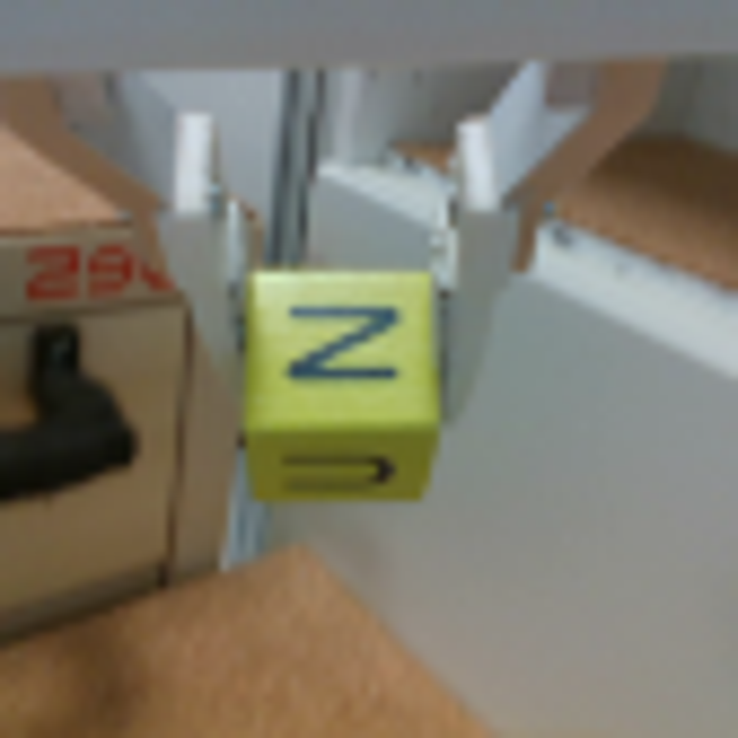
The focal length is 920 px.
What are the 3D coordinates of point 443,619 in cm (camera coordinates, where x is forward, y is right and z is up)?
(51.9, 3.7, -14.0)

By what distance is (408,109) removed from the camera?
55.2 cm

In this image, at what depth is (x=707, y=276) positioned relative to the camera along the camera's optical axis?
1.343 feet

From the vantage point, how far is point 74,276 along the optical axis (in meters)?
0.438

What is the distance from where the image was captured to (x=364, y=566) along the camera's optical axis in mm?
567

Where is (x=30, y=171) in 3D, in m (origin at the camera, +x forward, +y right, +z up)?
(0.492, -0.183, 0.105)

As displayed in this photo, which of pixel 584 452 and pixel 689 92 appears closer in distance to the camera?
pixel 584 452

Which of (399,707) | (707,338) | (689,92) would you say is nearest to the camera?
(707,338)

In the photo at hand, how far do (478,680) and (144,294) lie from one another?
0.886 ft

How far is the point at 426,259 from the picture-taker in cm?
47.8

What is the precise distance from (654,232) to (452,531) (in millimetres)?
188

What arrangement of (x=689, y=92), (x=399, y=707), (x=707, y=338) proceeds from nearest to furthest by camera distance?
(x=707, y=338)
(x=399, y=707)
(x=689, y=92)

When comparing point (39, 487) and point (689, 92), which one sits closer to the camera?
point (39, 487)

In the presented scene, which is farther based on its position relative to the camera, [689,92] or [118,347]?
[689,92]

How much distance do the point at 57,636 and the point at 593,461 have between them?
0.305m

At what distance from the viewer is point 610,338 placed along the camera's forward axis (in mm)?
401

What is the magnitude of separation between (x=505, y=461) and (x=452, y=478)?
0.041m

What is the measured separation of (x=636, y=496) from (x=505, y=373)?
0.086 m

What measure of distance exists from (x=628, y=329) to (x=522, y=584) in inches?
5.98

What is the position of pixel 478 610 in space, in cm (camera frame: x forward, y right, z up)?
(49.8, 5.4, -13.0)

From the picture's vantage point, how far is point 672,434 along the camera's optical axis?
0.389 m

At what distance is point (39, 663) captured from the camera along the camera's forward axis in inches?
19.33

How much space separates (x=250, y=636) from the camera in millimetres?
522
